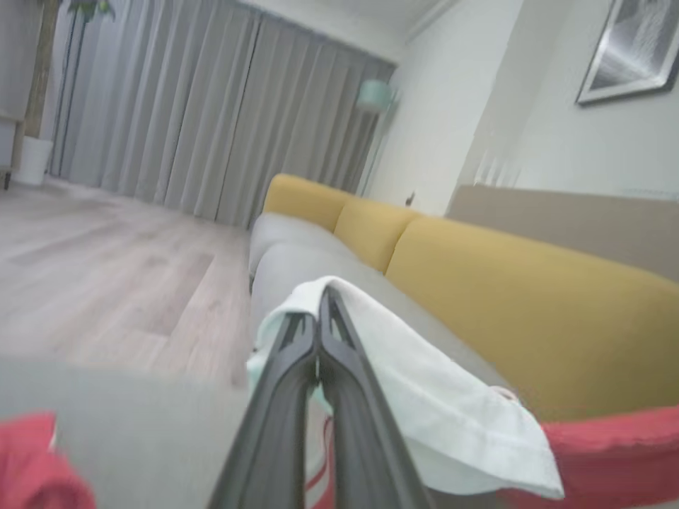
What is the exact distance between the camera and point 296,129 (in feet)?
11.383

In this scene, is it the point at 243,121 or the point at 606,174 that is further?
the point at 243,121

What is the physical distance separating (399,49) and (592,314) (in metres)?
3.477

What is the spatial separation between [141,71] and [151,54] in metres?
0.181

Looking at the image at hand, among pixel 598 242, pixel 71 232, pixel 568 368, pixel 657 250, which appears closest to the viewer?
pixel 568 368

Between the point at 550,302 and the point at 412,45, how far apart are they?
316.1 cm

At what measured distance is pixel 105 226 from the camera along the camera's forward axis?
2080 millimetres

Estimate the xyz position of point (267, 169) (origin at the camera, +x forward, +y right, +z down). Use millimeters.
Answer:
(3476, -730, -854)

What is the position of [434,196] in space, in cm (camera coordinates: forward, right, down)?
(212.9, 56.4, -34.2)

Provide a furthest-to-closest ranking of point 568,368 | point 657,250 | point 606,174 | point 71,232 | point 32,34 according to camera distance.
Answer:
point 32,34, point 71,232, point 606,174, point 657,250, point 568,368

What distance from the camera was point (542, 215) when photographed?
1.349m

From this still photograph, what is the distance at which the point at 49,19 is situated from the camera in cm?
225.7

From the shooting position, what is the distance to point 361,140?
3.663 metres

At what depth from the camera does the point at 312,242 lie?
5.893ft

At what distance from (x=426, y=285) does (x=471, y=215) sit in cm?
60.4

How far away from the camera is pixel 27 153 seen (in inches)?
90.63

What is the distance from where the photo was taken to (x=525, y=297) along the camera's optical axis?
900mm

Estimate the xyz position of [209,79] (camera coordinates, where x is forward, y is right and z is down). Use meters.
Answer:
(3.190, -1.208, -1.632)

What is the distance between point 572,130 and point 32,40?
3.570 m

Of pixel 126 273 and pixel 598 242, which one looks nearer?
pixel 598 242

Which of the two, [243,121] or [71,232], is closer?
[71,232]

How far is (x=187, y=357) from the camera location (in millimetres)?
1047

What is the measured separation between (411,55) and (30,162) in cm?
323.1
